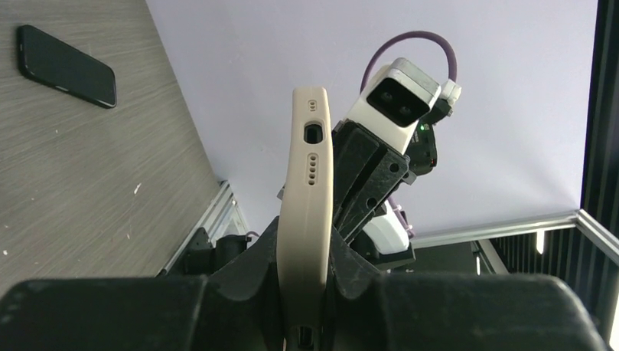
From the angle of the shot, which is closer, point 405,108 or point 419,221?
point 405,108

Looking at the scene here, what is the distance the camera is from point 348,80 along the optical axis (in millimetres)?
795

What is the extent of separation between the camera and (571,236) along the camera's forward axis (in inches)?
122.42

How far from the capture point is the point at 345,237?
251 mm

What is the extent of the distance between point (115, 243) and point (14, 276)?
0.495 feet

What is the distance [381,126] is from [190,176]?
1.988 ft

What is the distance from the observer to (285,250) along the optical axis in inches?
3.21

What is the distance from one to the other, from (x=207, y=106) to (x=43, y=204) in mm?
486

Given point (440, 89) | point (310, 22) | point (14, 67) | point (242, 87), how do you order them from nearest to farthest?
1. point (440, 89)
2. point (14, 67)
3. point (310, 22)
4. point (242, 87)

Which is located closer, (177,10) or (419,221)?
(177,10)

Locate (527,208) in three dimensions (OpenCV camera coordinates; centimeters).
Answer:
(59.9, 9.2, 90.4)

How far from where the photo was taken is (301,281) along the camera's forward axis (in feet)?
0.270

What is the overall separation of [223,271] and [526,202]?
1.020 meters

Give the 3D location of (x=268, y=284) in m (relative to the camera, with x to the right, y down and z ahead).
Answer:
(-0.009, 0.024, 0.072)

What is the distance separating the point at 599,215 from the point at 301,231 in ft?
11.230

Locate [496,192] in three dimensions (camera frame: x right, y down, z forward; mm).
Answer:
(504, 47, 891)

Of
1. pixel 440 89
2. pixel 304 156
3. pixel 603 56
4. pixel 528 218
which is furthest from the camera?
pixel 603 56

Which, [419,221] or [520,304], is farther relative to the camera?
[419,221]

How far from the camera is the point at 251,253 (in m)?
0.093

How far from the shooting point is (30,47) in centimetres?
43.4

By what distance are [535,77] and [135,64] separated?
2.870 feet

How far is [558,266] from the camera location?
333.9 cm

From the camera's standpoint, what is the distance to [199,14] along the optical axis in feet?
2.477
